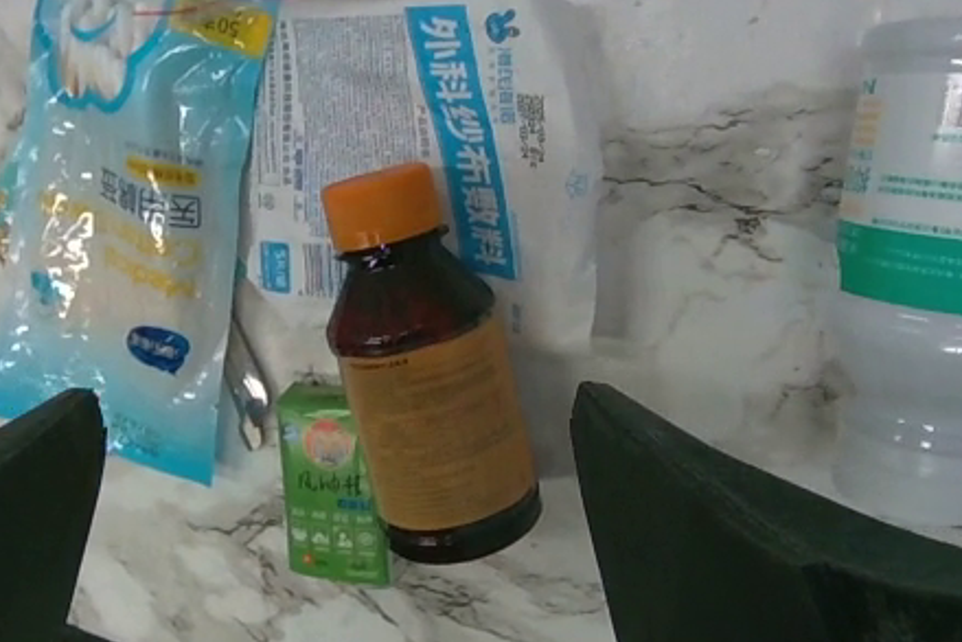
Input: In the camera image, which side of the brown bottle near [415, 329] is the hand on: right or left?
Output: left
Input: Quick one: is the white bottle near [949, 242] closer to the lens than the blue packet near [117, 193], or farther?
Output: closer
Input: Imagine someone sliding the blue packet near [117, 193] over to the brown bottle near [415, 329]. Right or left, in the image?
Output: right
Input: Keeping the orange cap near [380, 209] where it is, which way must the blue packet near [117, 193] be moved to reach it, right or left?
Output: right
Input: Is the white bottle near [949, 242] found to the left or right of the orange cap near [380, 209] in this wrist-cam image?
Output: right
Input: To head to the brown bottle near [415, 329], should the blue packet near [117, 193] move down or up in the image?
Output: down
Input: In the wrist camera image, which vertical direction is the brown bottle near [415, 329] from the orange cap near [380, 209]? Reply with down or up.
Output: down
